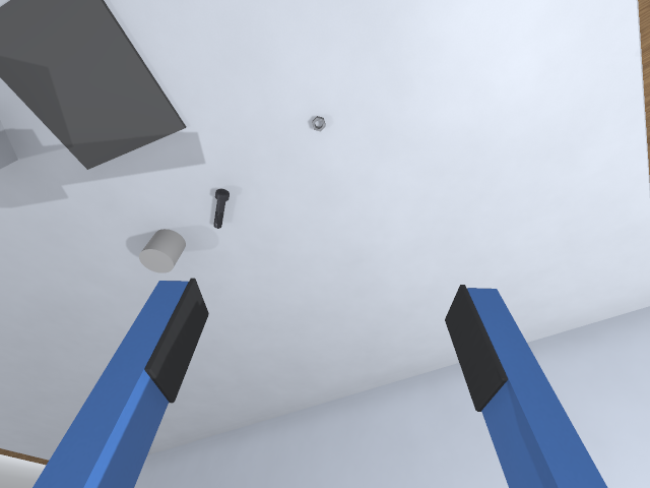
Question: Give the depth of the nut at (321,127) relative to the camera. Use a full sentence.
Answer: The camera sees the nut at (321,127) at a depth of 236 millimetres.

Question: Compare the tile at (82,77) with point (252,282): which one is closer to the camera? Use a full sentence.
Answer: Comparing the tile at (82,77) and point (252,282), the smaller distance from the camera belongs to the tile at (82,77).

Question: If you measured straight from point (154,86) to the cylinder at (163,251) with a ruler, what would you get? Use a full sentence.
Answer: The real-world distance between point (154,86) and the cylinder at (163,251) is approximately 144 millimetres.

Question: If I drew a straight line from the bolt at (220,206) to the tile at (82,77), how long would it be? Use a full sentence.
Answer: The actual distance between the bolt at (220,206) and the tile at (82,77) is close to 133 millimetres.

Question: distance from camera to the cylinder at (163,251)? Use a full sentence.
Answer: Judging by eye, the cylinder at (163,251) is 288 millimetres from the camera.

